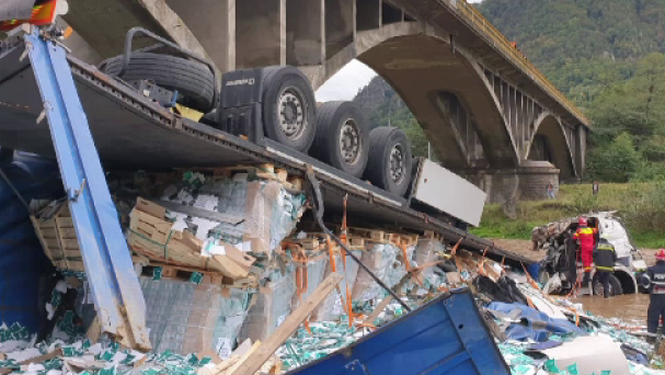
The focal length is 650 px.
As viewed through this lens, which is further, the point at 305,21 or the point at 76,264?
the point at 305,21

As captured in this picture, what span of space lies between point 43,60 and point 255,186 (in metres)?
2.05

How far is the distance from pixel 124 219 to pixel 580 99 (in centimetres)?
7209

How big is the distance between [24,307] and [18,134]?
1.46m

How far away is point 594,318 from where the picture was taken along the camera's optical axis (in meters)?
8.87

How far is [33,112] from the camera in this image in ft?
14.1

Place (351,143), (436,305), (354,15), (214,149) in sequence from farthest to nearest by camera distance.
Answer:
(354,15) > (351,143) > (214,149) > (436,305)

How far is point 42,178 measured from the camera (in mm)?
5841

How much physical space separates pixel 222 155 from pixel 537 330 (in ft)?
12.4

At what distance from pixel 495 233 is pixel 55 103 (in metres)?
27.3

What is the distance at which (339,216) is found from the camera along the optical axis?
7632 millimetres

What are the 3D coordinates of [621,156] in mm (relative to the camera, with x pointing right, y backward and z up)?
(20093, -44471, 2168)

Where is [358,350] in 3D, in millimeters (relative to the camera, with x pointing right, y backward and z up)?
(146, -3584, -898)

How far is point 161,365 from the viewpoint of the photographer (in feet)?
14.9

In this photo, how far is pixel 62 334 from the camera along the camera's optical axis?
5379 millimetres

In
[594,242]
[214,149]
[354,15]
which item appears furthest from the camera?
[354,15]

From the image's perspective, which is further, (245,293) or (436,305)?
(245,293)

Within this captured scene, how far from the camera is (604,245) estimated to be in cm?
1227

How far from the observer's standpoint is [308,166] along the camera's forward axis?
587cm

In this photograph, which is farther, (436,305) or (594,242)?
(594,242)

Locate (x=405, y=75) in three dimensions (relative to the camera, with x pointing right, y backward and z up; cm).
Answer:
(298, -2615, 454)

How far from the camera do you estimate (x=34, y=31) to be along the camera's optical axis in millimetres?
3541

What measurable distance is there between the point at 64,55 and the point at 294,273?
3.06m
